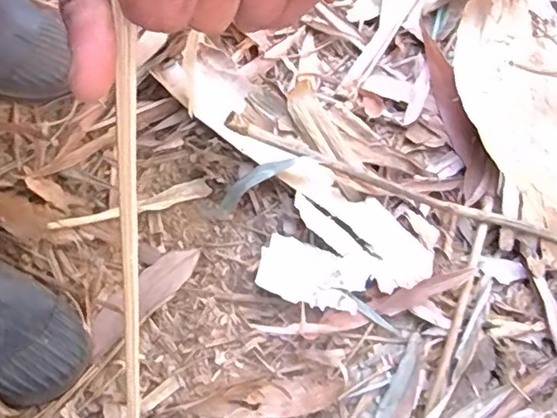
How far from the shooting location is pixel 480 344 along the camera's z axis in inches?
21.15

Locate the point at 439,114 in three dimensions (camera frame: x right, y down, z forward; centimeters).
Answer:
(19.1, -11.2, 64.8)

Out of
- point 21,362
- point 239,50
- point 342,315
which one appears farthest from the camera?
point 239,50

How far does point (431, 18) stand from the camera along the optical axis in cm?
68.8

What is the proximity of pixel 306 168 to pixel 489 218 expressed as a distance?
20.0 cm

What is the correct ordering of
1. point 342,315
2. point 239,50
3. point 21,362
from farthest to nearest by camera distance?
point 239,50 → point 342,315 → point 21,362

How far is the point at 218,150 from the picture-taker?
0.575m

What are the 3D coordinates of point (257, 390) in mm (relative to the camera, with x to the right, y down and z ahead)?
(-18, 161, 492)

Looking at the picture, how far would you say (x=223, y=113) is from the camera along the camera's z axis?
578mm

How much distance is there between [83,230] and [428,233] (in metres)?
0.337

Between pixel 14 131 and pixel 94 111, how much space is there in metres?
0.075

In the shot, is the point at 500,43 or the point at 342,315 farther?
the point at 500,43

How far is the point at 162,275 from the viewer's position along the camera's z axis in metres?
0.526

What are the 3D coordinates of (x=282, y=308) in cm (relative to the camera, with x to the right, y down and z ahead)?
(0.4, 9.7, 54.2)

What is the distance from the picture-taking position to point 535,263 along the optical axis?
58.3 centimetres

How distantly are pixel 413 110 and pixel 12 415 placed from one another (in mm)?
495

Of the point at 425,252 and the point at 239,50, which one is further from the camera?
the point at 239,50

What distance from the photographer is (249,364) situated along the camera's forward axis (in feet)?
1.687

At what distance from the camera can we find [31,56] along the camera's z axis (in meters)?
0.547

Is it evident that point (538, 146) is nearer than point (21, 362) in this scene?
No

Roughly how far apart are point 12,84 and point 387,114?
0.387m

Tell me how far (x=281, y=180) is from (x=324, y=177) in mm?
44

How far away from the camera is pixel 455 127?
63.4 cm
